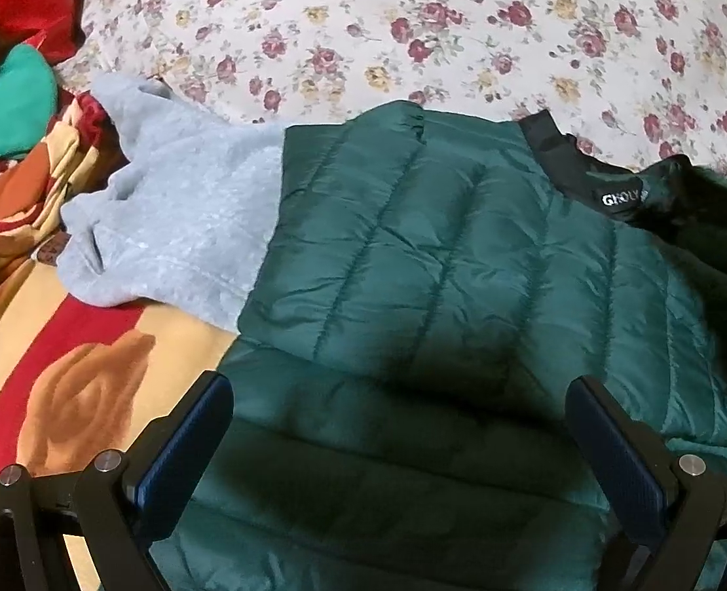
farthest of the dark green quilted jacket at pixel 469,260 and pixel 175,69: pixel 175,69
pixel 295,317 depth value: 20.9 cm
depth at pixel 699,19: 22.4 cm
